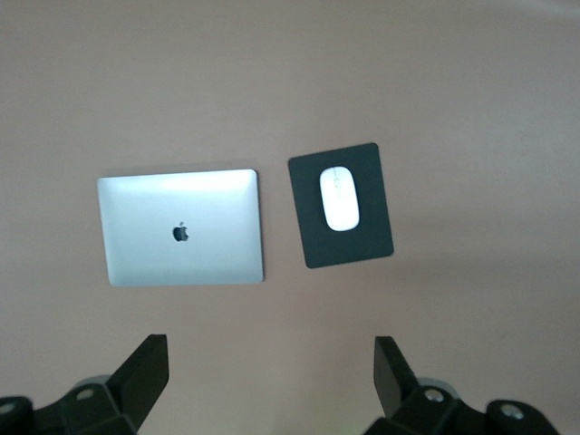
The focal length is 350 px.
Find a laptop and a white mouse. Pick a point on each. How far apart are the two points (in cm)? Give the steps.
Laptop: pixel (178, 228), depth: about 66.0 cm
White mouse: pixel (337, 183), depth: about 61.3 cm
Difference across the image: about 30.4 cm
Depth difference = 66.0 - 61.3 = 4.7 cm
Total distance = sqrt(difference across the image^2 + depth difference^2) = sqrt(30.4^2 + 4.7^2) = 30.8 cm
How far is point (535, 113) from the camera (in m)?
0.600
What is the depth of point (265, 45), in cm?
61.7
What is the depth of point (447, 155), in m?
0.618
